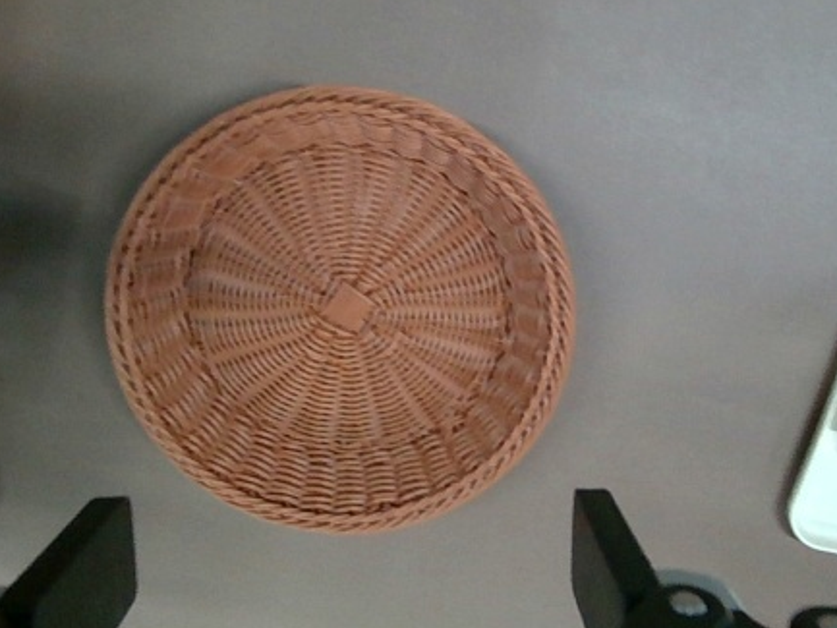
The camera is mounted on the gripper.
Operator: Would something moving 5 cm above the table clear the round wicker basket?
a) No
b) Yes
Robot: a
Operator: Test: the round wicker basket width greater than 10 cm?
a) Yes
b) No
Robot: a
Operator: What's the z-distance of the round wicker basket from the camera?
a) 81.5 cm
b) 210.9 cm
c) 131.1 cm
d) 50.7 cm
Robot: d
